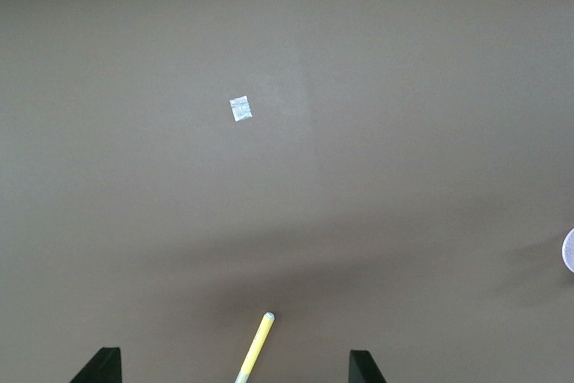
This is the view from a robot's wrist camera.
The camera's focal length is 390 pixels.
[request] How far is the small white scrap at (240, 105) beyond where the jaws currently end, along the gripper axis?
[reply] 0.379 m
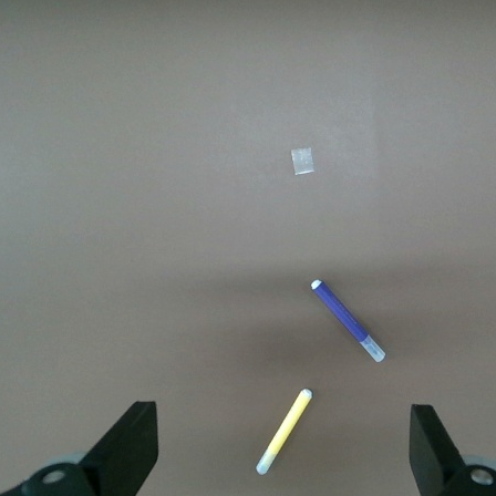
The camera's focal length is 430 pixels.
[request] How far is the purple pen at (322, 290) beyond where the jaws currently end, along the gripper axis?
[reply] 0.375 m
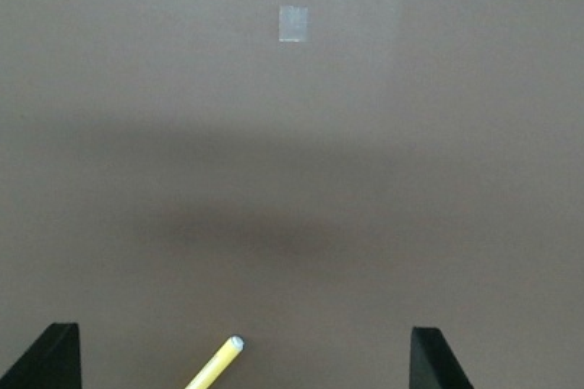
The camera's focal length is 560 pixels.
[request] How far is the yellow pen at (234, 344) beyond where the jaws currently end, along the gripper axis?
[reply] 0.340 m
